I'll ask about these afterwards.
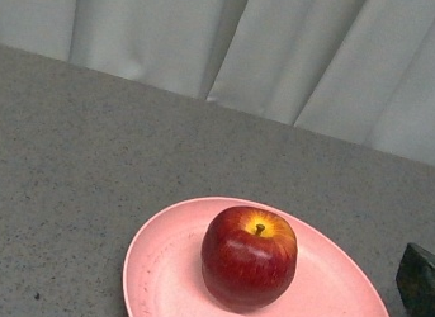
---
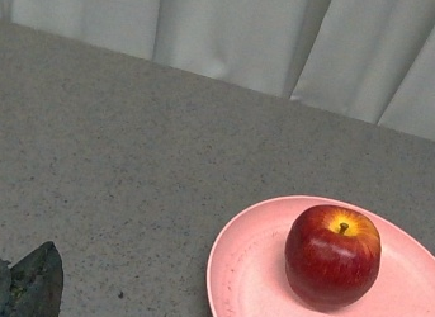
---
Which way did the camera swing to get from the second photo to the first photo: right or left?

right

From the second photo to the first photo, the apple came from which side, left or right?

right

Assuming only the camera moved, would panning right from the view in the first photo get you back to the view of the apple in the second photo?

no

